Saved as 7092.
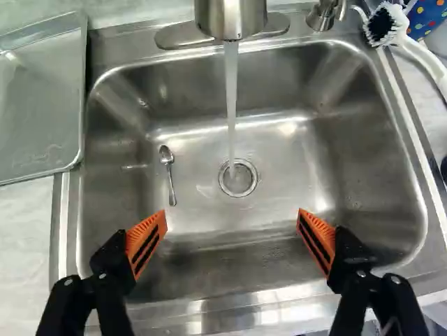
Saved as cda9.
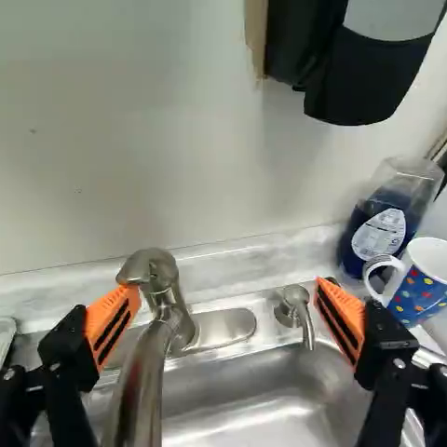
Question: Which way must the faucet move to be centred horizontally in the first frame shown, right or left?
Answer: left

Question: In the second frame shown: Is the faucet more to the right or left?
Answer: left

